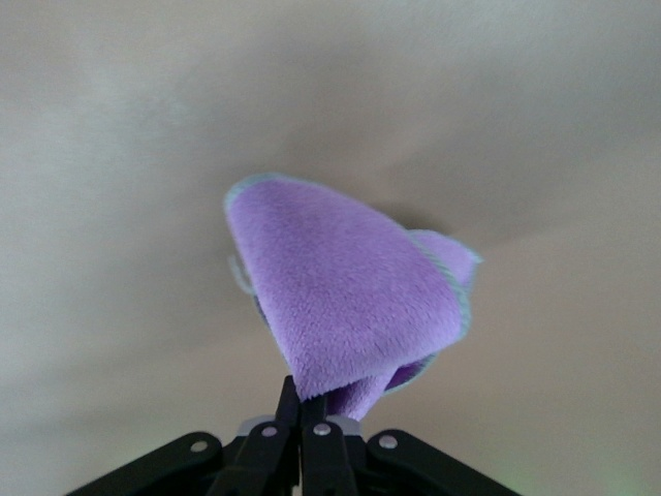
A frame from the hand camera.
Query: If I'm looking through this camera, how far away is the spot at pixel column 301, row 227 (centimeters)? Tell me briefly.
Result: In camera coordinates, the spot at pixel column 301, row 227 has a depth of 18.1 cm.
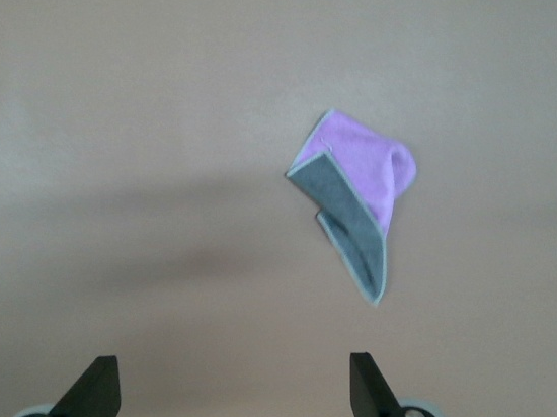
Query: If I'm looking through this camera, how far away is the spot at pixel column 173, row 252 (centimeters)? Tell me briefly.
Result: In camera coordinates, the spot at pixel column 173, row 252 has a depth of 51.7 cm.
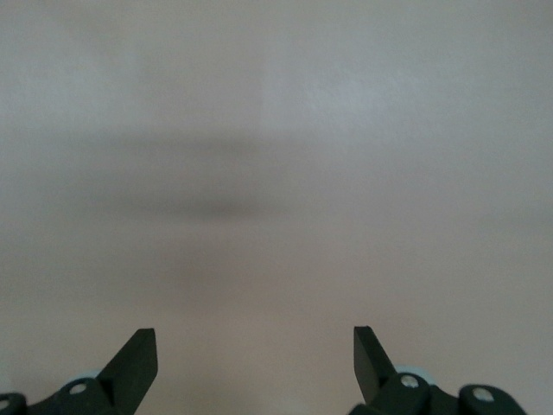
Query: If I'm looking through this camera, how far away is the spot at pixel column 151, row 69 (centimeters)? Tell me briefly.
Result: In camera coordinates, the spot at pixel column 151, row 69 has a depth of 54.5 cm.
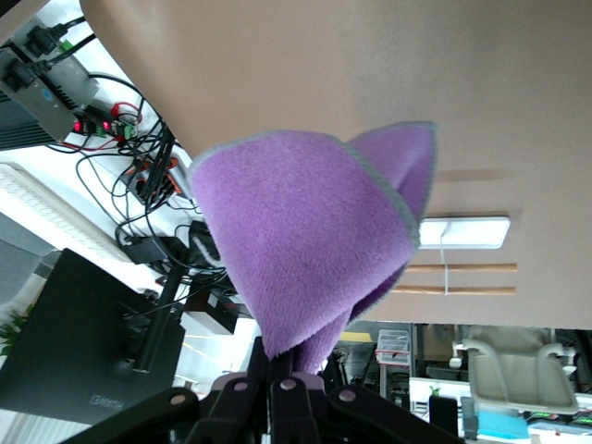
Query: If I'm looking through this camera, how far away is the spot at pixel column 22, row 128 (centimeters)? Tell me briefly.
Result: In camera coordinates, the spot at pixel column 22, row 128 has a depth of 47.6 cm.
